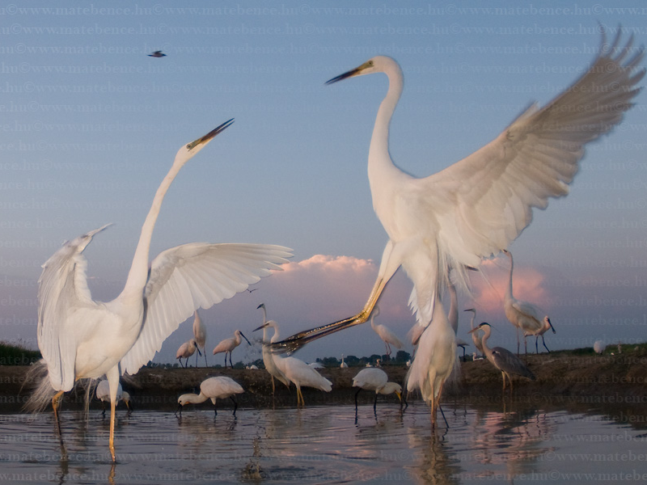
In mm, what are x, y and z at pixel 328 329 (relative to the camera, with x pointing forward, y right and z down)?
(6348, 49, 810)

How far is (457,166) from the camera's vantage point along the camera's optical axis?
5.77 metres

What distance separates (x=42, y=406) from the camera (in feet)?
34.7

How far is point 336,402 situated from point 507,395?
3.73 m

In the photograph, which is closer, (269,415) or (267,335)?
(269,415)

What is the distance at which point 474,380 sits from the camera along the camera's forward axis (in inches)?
632

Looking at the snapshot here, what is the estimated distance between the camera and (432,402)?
992 cm

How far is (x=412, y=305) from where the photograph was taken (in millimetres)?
6644

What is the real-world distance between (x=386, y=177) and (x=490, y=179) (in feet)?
3.17

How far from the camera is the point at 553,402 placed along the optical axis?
41.2ft

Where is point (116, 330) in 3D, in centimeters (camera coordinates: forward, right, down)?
(723, -220, 93)

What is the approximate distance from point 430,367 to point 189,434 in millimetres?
3595

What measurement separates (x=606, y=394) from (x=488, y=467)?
690cm

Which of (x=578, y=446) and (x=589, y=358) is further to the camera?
(x=589, y=358)

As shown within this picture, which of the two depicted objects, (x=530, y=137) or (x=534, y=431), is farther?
(x=534, y=431)

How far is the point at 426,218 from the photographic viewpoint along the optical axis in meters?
6.20

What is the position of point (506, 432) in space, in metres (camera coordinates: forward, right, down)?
(8.82, 2.37, 2.46)

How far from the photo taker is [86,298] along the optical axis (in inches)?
273

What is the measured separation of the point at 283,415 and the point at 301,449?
4.30m

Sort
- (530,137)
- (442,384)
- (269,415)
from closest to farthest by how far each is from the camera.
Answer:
(530,137) → (442,384) → (269,415)

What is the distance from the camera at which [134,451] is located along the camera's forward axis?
7984 millimetres

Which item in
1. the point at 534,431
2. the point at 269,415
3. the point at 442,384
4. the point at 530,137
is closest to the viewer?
the point at 530,137

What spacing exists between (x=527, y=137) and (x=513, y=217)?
0.74m
